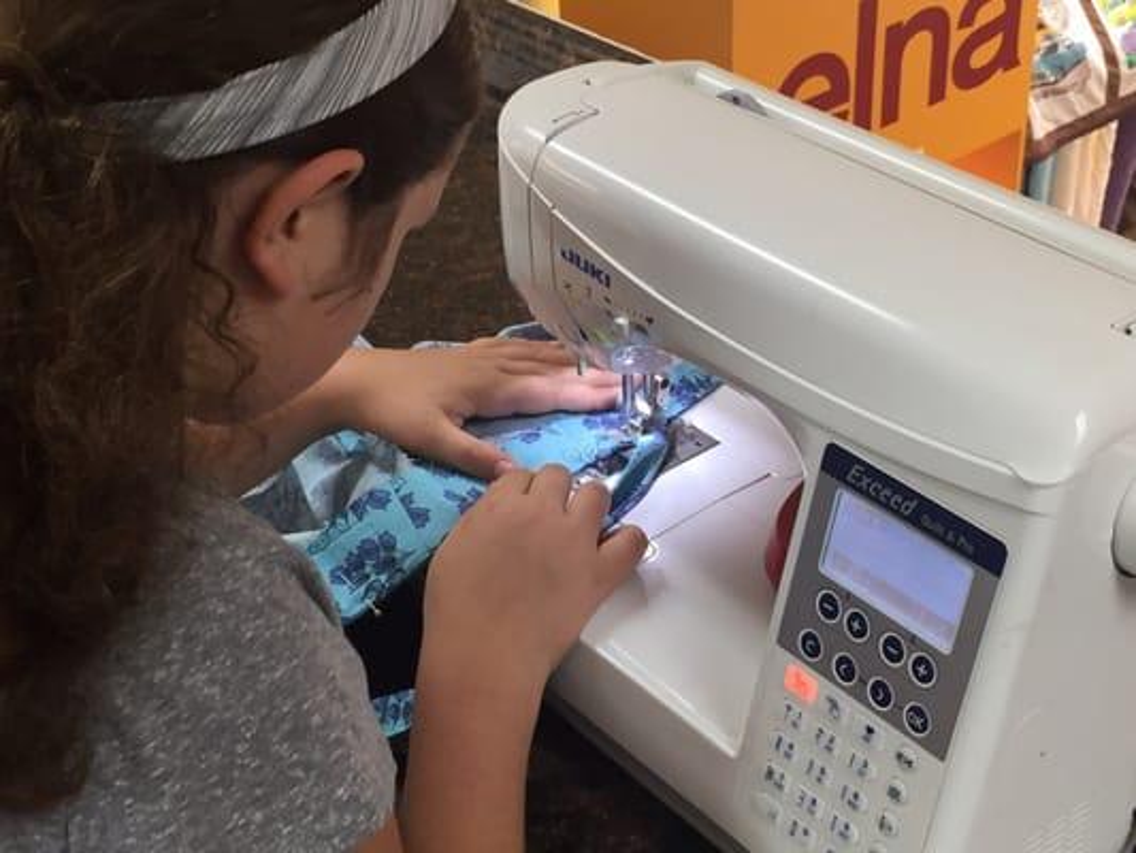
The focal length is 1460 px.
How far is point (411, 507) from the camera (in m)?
0.94
